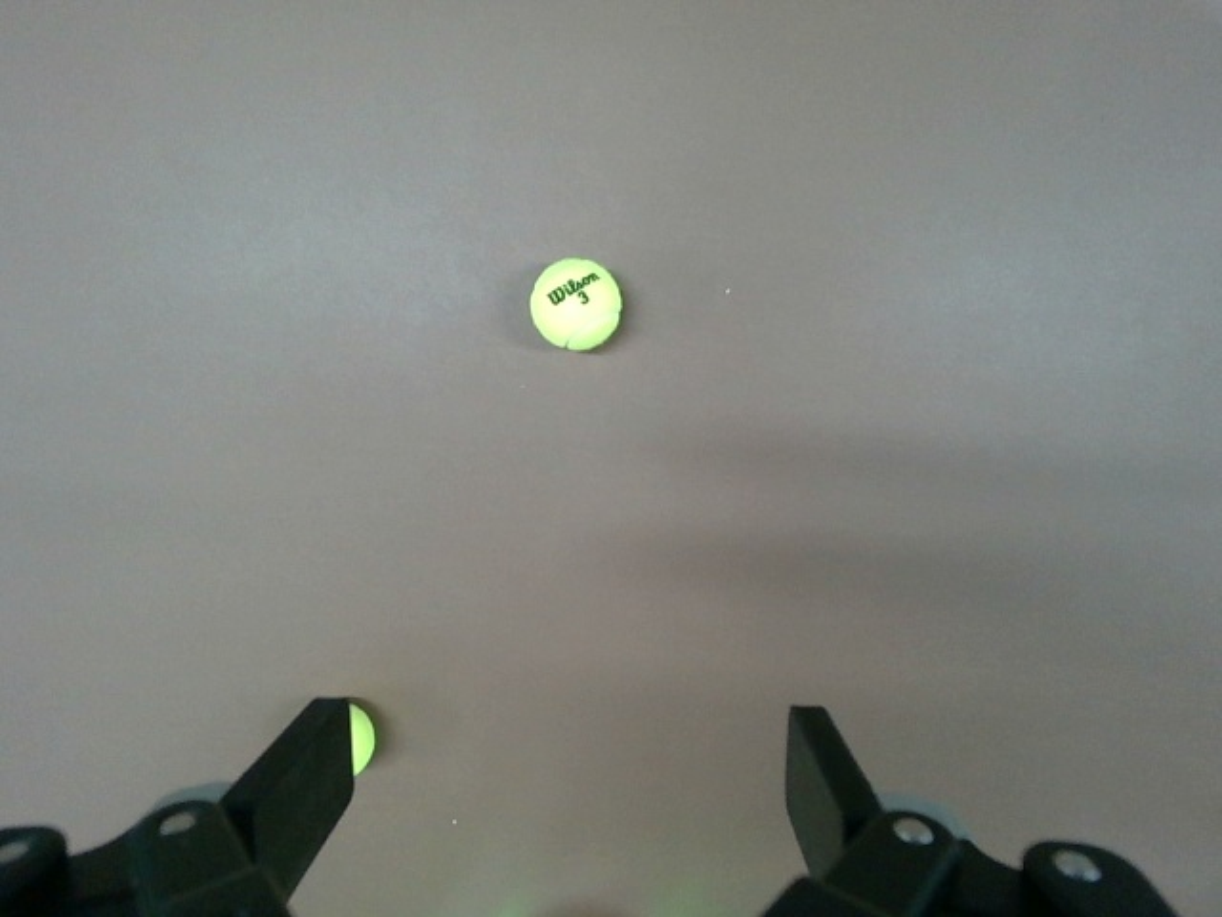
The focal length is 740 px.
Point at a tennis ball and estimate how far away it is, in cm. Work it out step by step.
Pixel: (575, 302)
Edges: (529, 305), (623, 305)
Apparent size = 623 - 529 = 94 px
True size ≈ 7.0 cm
Distance from the camera = focal length * true size / apparent size = 740 * 7.0 / 94 = 55.1 cm
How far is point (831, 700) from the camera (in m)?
0.664
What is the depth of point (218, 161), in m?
0.579
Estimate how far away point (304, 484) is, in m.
0.624
